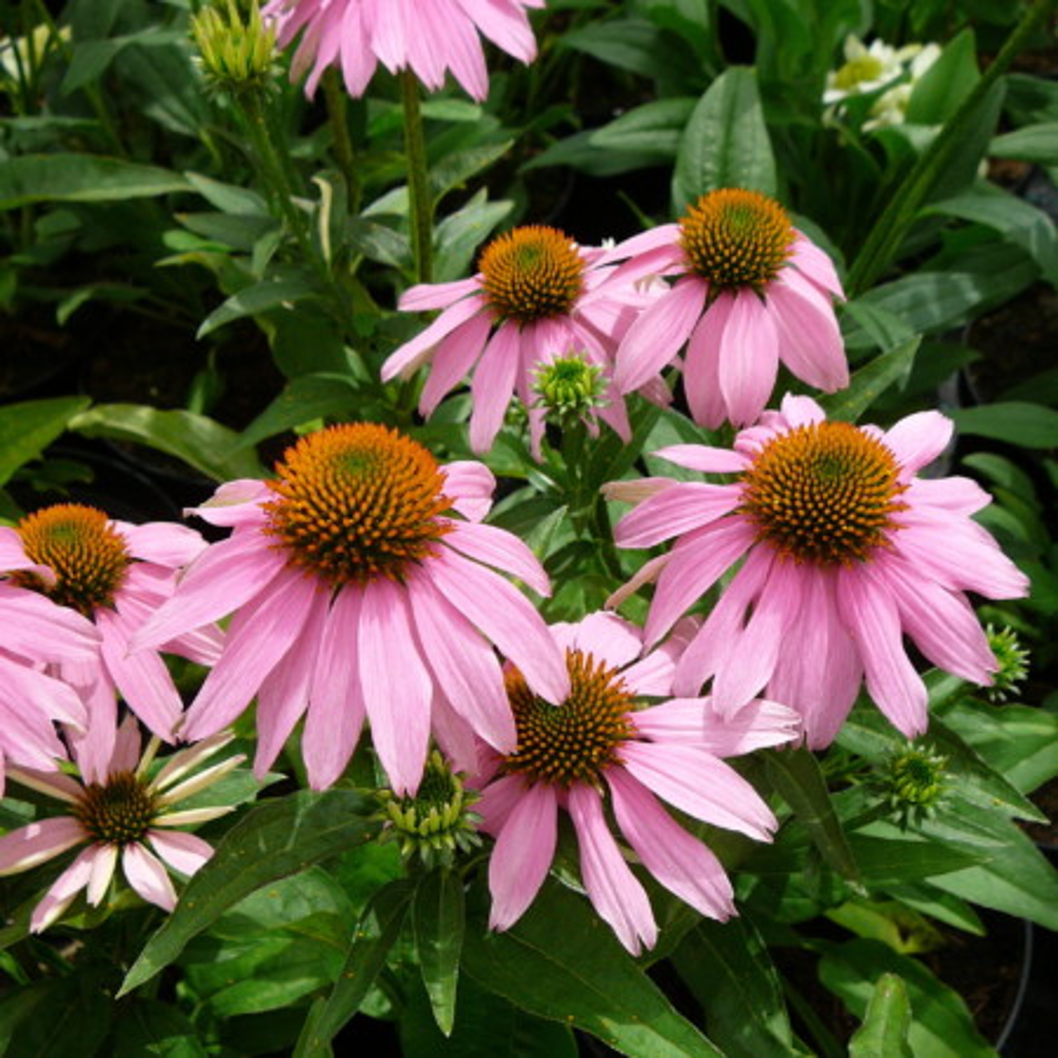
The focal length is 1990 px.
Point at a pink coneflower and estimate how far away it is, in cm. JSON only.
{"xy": [360, 603], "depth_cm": 39.4}
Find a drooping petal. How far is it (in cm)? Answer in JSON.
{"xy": [610, 873], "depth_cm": 39.6}
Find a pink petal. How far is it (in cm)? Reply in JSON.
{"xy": [393, 685], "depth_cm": 37.8}
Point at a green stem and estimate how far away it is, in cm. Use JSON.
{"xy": [417, 177], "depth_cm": 56.6}
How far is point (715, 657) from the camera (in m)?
0.404
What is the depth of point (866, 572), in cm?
41.1
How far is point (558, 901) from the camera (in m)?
0.425
